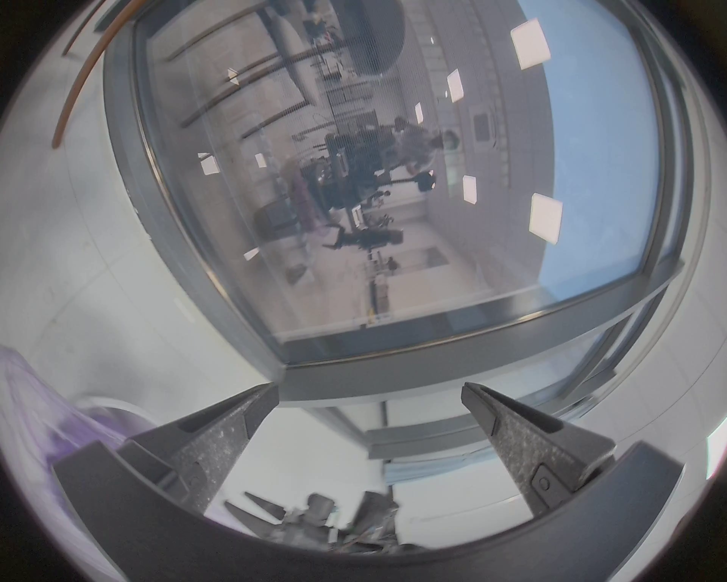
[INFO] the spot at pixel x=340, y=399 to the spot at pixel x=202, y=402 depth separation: 17.9 cm
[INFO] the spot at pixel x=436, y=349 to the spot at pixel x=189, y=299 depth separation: 20.0 cm
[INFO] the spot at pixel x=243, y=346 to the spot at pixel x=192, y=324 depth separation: 12.9 cm
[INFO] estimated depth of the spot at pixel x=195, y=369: 41.8 cm
